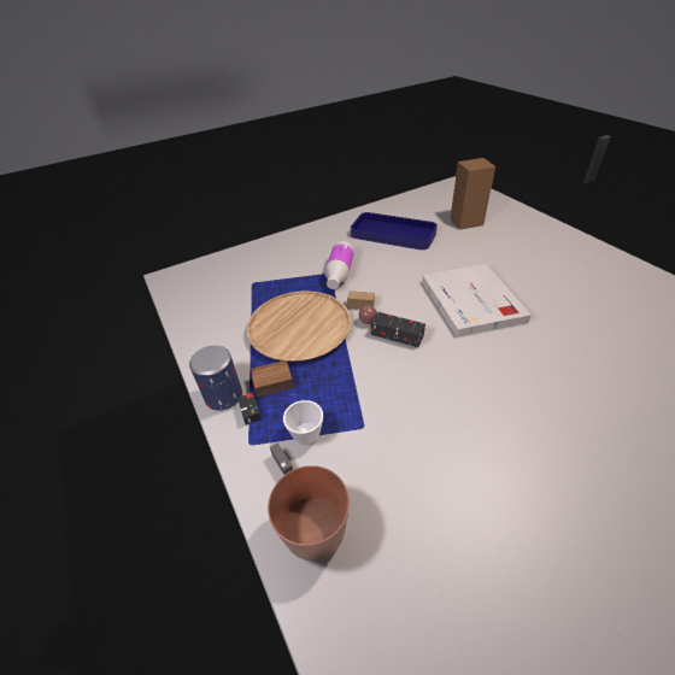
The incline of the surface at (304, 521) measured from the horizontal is 0 degrees.
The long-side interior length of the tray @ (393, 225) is 22.4 centimetres.
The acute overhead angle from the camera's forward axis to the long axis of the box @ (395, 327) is 62 degrees.
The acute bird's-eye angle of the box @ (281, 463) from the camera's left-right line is 57 degrees.
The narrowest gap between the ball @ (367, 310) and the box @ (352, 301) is 2.1 centimetres.
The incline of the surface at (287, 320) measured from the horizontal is 0 degrees.
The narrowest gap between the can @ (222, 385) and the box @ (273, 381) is 2.5 centimetres.
